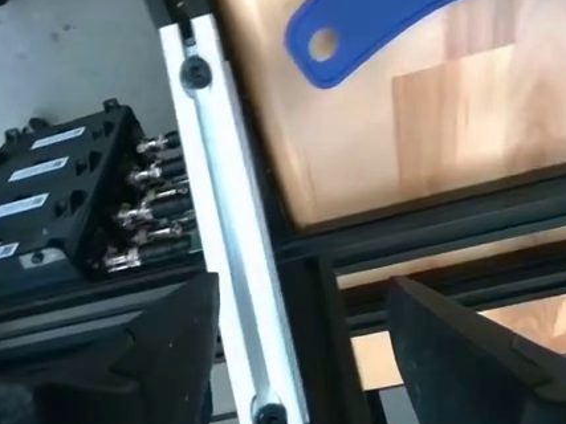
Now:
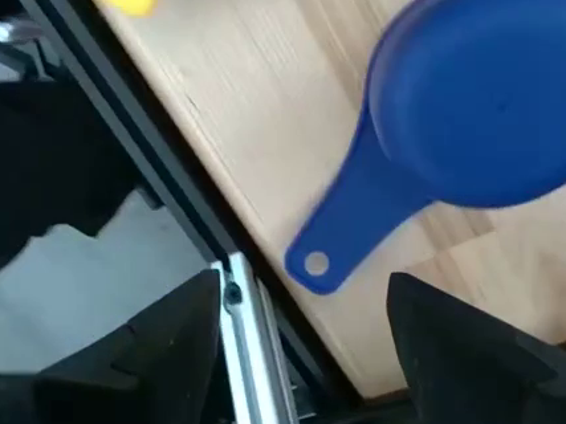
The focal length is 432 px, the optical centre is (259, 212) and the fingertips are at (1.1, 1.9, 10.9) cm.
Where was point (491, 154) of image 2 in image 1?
out of view
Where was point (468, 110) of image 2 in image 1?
out of view
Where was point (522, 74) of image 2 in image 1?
out of view
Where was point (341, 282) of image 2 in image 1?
[345, 75]
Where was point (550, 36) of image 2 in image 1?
out of view
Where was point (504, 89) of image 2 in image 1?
out of view
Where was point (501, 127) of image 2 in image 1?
out of view
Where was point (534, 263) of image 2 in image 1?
[529, 88]
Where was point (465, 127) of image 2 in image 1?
out of view
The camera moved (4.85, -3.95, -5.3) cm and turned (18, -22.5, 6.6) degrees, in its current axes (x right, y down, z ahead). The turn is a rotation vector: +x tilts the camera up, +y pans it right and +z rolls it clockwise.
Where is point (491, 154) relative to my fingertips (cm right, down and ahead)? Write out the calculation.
Match in image 1: out of view, so can't triangulate
Depth ≈ 11.9 cm
Right of the camera = (x - centre x) × depth / focal length = (491 - 259) × 11.9 / 432 = 6.4 cm
Down from the camera = (y - centre y) × depth / focal length = (154 - 212) × 11.9 / 432 = -1.6 cm
From the fingertips = (right, down, depth) - fingertips = (6.4, -1.6, 11.9) - (1.1, 1.9, 10.9) = (5.3, -3.5, 1.0) cm
Between the fingers? no
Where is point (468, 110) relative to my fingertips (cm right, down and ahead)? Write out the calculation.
Match in image 1: out of view, so can't triangulate
Depth ≈ 11.7 cm
Right of the camera = (x - centre x) × depth / focal length = (468 - 259) × 11.7 / 432 = 5.7 cm
Down from the camera = (y - centre y) × depth / focal length = (110 - 212) × 11.7 / 432 = -2.8 cm
From the fingertips = (right, down, depth) - fingertips = (5.7, -2.8, 11.7) - (1.1, 1.9, 10.9) = (4.6, -4.7, 0.8) cm
Between the fingers? no
